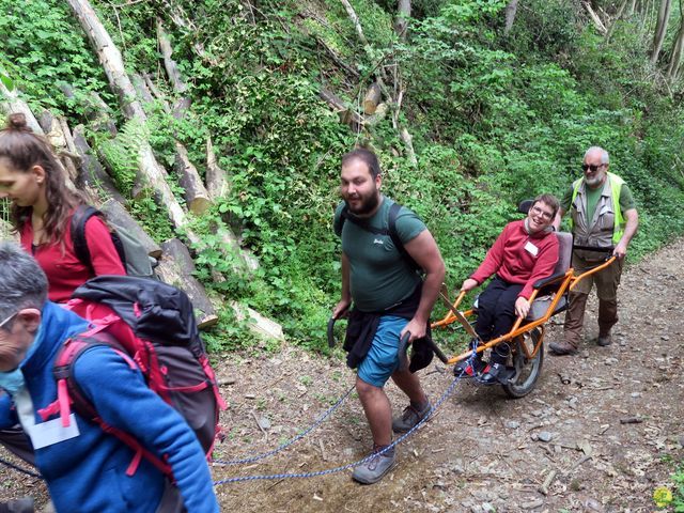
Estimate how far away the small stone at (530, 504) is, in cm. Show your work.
Edge pixels: (521, 507), (543, 502)
True size ≈ 16.6 cm
Size in pixels = √((543 − 521)² + (507 − 502)²) = 23 px
Focal length ≈ 520 px
Distance from the camera = focal length × true size ÷ size in pixels = 520 × 16.6 ÷ 23 = 375.3 cm
